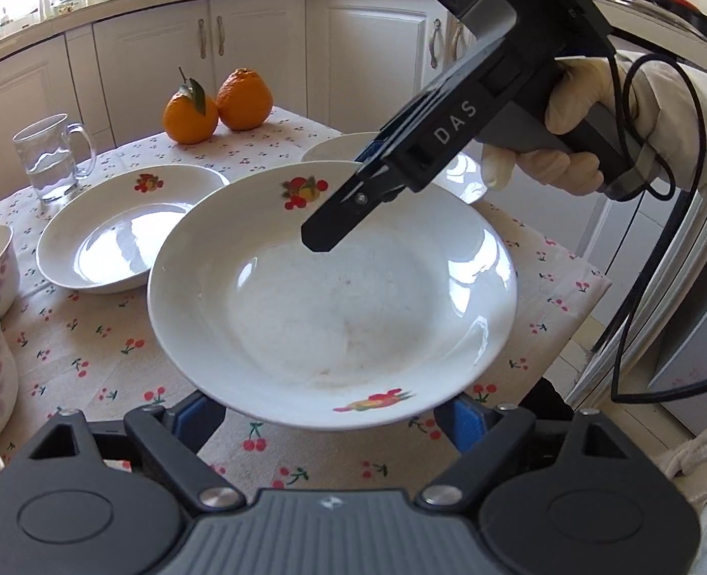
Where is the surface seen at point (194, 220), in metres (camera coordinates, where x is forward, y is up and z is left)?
(0.184, 0.036, 0.083)

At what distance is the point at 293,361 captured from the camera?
0.532 ft

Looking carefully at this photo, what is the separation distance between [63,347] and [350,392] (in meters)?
0.21

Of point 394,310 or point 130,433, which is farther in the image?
point 394,310

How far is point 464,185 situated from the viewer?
0.35 m

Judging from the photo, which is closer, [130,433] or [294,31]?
[130,433]

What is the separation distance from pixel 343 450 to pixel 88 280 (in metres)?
0.24

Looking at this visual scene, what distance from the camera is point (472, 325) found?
0.16 metres

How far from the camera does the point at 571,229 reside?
0.83 m

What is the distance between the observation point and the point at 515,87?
128 millimetres

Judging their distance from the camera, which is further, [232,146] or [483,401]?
[232,146]

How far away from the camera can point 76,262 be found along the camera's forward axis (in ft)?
0.88

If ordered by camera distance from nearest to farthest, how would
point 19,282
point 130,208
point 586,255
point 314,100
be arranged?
point 19,282, point 130,208, point 586,255, point 314,100

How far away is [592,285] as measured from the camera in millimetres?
284

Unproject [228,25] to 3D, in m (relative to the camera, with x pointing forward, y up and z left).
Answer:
(0.989, 0.876, 0.398)

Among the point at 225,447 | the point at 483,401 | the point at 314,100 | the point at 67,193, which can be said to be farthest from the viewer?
the point at 314,100

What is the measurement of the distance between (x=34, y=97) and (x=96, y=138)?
26.5 cm

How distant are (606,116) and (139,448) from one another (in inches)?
9.84

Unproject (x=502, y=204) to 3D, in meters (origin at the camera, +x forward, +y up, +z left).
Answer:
(0.965, 0.227, -0.409)

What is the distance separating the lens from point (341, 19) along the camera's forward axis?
1035 mm

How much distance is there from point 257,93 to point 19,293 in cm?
40.1

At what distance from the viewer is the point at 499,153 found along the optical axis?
0.572ft

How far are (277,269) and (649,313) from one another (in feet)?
2.14
